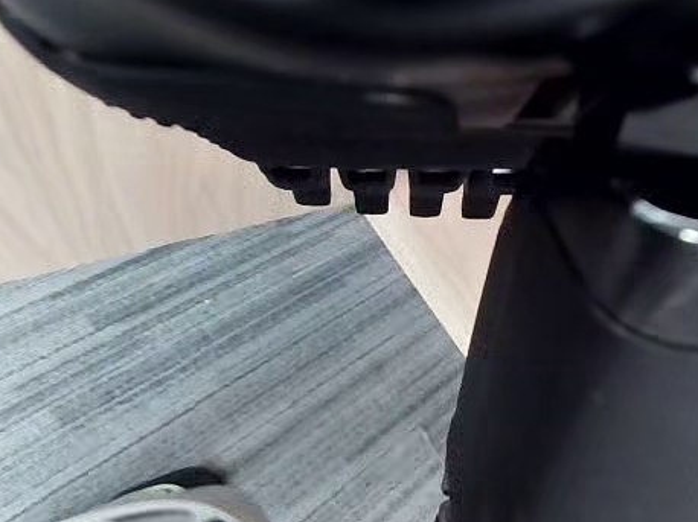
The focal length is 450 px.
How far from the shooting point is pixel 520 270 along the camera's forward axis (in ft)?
0.170

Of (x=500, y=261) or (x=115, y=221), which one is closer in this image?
(x=500, y=261)

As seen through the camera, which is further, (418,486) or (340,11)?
(418,486)

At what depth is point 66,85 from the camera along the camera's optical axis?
293mm

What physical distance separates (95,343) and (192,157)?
0.901ft

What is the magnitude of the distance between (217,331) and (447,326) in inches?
11.78

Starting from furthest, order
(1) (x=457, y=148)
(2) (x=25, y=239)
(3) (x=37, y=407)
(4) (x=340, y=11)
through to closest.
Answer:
1. (3) (x=37, y=407)
2. (2) (x=25, y=239)
3. (1) (x=457, y=148)
4. (4) (x=340, y=11)

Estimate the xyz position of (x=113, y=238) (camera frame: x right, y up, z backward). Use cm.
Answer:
(-22.8, 2.2, -48.2)

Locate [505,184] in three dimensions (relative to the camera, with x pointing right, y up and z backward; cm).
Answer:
(3.2, 1.5, -8.9)

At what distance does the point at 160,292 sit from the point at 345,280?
221 millimetres

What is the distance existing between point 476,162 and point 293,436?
0.543 meters

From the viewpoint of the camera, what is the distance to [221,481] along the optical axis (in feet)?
1.741

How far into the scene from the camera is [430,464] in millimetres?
569

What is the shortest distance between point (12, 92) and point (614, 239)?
0.335 m

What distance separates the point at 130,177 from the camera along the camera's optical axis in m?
0.397

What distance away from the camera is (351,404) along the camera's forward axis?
0.575 m

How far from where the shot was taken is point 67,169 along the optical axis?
0.362 metres

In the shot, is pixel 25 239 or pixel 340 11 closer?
pixel 340 11

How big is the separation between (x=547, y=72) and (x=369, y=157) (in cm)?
3.4

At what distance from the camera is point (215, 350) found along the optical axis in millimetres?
569

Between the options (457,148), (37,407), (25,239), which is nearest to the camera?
(457,148)

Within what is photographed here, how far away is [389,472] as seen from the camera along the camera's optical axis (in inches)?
22.01

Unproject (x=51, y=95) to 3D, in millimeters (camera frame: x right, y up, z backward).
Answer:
(-173, 98, -293)
